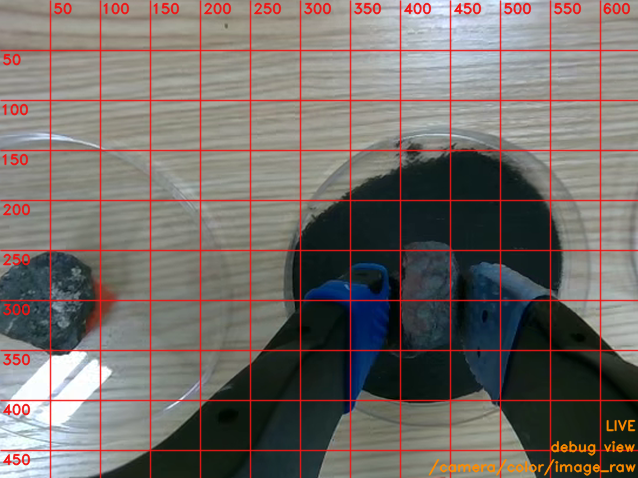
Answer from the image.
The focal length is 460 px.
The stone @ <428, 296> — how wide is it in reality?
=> Around 1.7 cm, I'd say.
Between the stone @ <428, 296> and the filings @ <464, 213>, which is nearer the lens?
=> The stone is closer.
